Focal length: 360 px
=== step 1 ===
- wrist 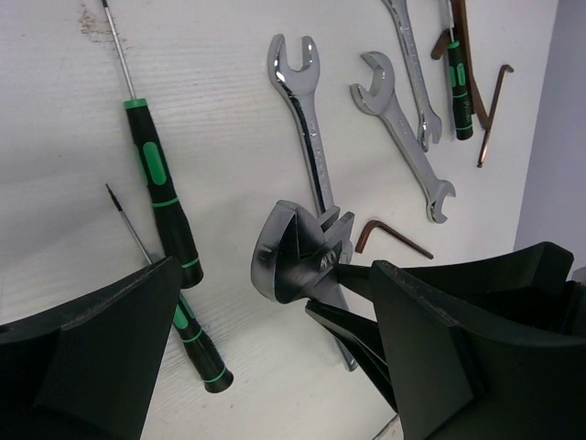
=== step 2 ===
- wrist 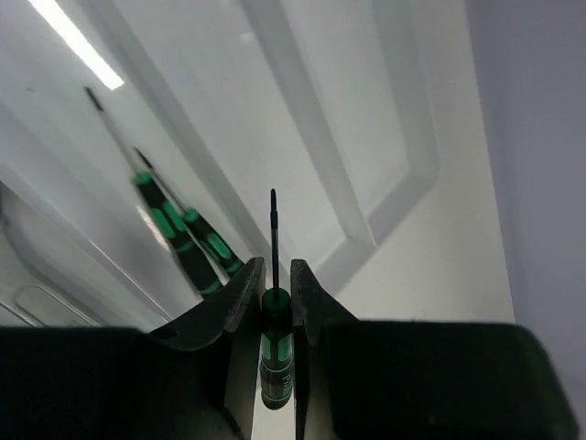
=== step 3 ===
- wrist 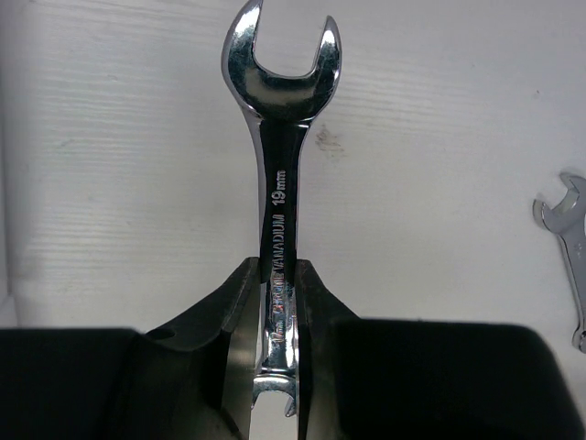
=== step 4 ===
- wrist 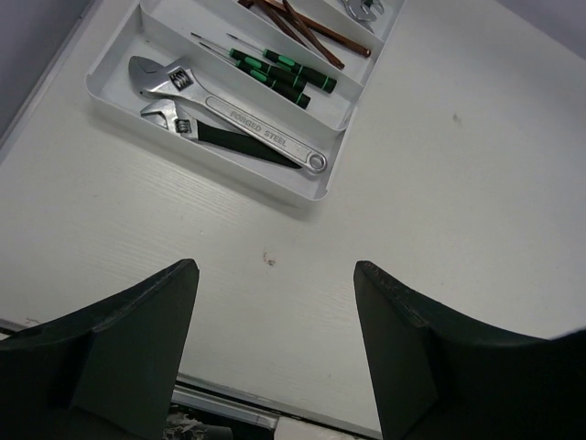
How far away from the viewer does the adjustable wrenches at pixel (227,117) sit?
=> approx. 40.5 centimeters
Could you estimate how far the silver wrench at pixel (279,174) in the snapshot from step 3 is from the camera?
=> approx. 12.0 centimeters
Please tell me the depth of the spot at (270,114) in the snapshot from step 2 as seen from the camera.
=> approx. 24.3 centimeters
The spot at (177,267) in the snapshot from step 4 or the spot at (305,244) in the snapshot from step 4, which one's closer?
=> the spot at (177,267) in the snapshot from step 4
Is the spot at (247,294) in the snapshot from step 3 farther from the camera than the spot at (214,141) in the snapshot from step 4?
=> no
